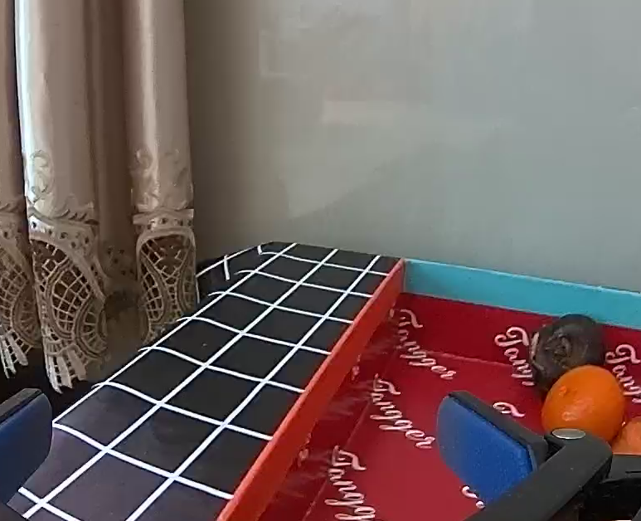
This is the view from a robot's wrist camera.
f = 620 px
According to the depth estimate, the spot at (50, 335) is 54.6 cm from the camera.
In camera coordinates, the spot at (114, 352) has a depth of 59.4 cm.
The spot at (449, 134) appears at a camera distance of 54.7 cm.
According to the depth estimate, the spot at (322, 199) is 60.7 cm from the camera.
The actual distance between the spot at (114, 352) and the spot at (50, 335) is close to 7.1 cm.
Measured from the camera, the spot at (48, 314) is 53.8 cm away.
